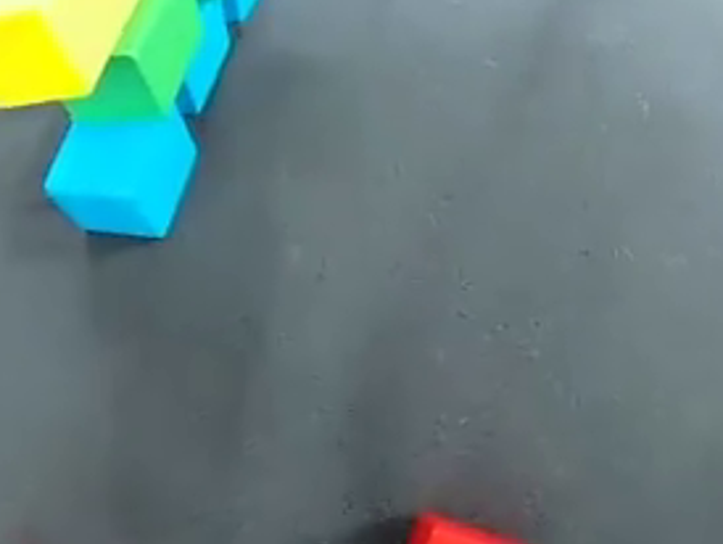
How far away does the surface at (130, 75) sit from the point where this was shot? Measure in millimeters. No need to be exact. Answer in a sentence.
From the viewpoint of this photo, the surface at (130, 75) is 118 mm away.

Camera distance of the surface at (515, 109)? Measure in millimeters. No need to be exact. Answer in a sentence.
Measured from the camera, the surface at (515, 109) is 176 mm away.

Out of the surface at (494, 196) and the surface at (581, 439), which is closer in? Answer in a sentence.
Comparing the surface at (494, 196) and the surface at (581, 439), the smaller distance from the camera belongs to the surface at (581, 439).

